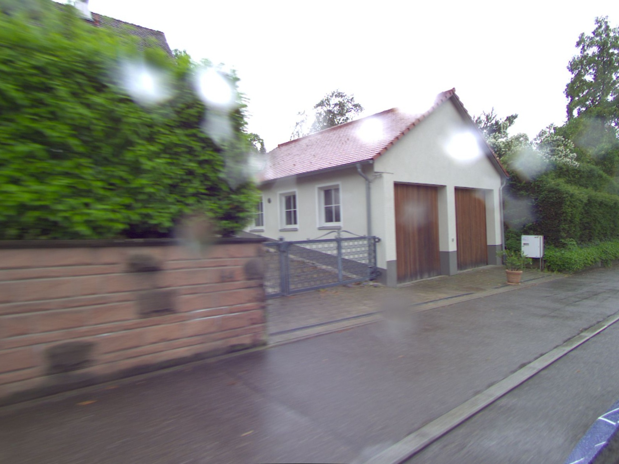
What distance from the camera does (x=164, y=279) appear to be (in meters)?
4.05

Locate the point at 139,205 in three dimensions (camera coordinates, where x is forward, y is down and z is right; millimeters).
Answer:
(4010, -264, -1793)

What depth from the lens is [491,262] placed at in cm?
1465

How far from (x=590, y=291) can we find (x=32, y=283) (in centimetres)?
1111

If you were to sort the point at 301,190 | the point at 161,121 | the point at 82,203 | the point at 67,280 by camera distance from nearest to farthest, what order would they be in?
the point at 67,280 → the point at 82,203 → the point at 161,121 → the point at 301,190

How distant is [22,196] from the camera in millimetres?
3248

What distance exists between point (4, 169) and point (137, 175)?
110cm

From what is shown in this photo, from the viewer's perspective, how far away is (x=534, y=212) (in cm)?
1558

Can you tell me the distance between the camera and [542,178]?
14712 mm

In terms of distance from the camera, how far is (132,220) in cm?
396

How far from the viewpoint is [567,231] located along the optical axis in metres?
14.5

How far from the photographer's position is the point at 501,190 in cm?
1475

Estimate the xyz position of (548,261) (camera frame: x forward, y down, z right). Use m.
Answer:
(14.08, 1.03, 8.66)

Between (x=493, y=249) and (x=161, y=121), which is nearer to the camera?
(x=161, y=121)

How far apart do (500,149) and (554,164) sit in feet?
7.28

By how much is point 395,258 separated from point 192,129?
24.7 feet

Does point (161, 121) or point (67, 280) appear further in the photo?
point (161, 121)

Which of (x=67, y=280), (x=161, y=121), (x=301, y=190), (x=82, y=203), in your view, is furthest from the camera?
(x=301, y=190)

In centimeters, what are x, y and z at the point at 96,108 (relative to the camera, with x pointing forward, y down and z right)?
(376, -118, -212)

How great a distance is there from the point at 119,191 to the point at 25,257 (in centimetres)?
103

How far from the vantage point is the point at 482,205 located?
14.5 m

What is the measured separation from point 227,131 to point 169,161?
0.92 meters
